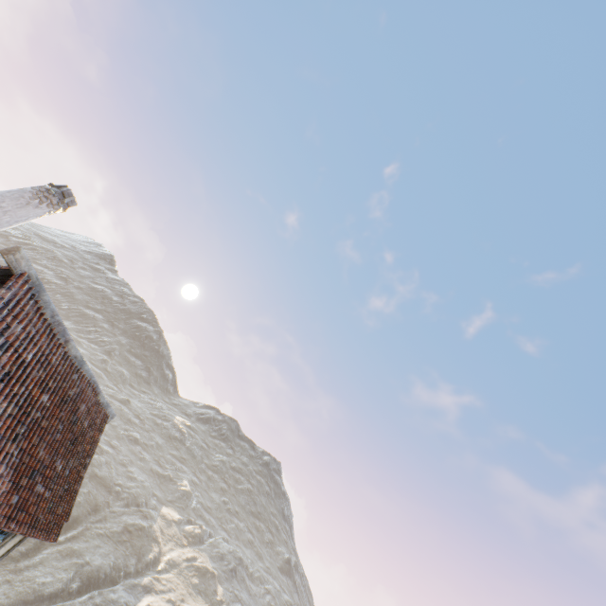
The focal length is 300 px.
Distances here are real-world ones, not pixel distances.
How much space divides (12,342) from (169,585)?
138ft

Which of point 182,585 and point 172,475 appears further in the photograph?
point 172,475

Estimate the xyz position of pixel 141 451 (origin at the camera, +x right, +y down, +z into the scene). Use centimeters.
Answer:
(-2959, 2716, 5553)

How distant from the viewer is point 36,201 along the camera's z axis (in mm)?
7750

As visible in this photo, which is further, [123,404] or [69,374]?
[123,404]

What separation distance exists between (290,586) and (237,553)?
29824mm

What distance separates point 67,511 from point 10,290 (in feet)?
25.3

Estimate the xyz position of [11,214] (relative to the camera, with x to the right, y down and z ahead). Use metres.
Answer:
(-7.13, -2.17, 7.42)

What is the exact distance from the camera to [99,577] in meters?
27.7

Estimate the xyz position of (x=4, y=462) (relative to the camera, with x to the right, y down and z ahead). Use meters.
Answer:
(-6.25, 3.34, 6.34)

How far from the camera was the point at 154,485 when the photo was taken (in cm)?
4988

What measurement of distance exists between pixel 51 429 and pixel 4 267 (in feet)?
14.7

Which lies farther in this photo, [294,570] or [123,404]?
[294,570]

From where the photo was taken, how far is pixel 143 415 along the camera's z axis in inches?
2726

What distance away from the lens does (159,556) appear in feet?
121

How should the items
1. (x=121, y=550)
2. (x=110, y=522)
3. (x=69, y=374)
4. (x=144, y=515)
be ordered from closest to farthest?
1. (x=69, y=374)
2. (x=121, y=550)
3. (x=110, y=522)
4. (x=144, y=515)

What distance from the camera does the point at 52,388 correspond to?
7.68 m

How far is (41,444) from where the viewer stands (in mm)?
7543

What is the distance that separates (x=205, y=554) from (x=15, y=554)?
28.7 meters

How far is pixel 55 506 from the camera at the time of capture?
8.62 m

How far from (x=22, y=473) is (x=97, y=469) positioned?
135ft

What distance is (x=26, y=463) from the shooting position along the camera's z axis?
7051 millimetres

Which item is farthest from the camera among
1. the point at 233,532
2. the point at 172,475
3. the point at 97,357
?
the point at 97,357
